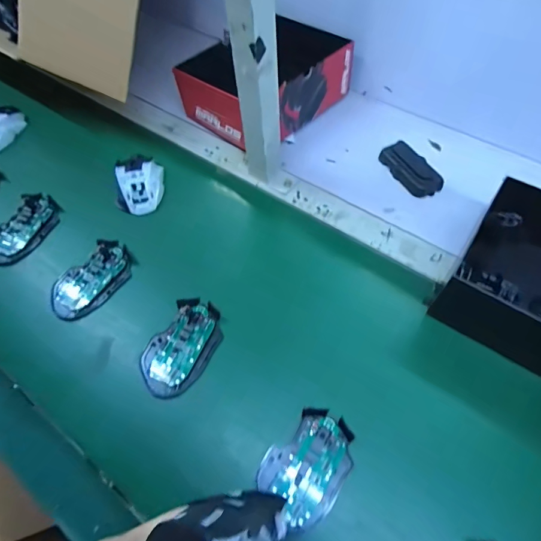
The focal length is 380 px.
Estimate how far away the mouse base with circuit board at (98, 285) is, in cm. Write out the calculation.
Edges: (55, 315), (126, 246)
Actual size: about 13.0 cm
Size in the image = sqrt((126 - 55)^2 + (315 - 246)^2) = 99 px
Distance from the camera = focal length * actual size / size in the image = 380 * 13.0 / 99 = 49.9 cm
